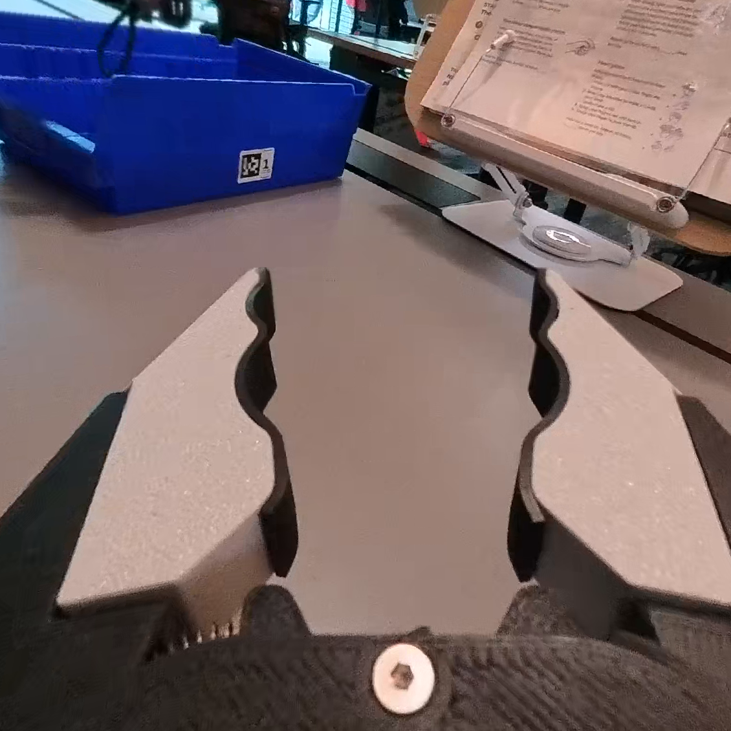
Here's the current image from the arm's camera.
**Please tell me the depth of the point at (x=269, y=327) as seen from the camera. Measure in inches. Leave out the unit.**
5.1

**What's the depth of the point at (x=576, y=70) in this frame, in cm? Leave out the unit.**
38.6

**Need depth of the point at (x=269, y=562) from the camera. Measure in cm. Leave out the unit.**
7.8

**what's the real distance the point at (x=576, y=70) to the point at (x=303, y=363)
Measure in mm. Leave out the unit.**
325

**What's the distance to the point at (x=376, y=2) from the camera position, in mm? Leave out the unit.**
3742

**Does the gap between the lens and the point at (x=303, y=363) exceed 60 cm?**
No

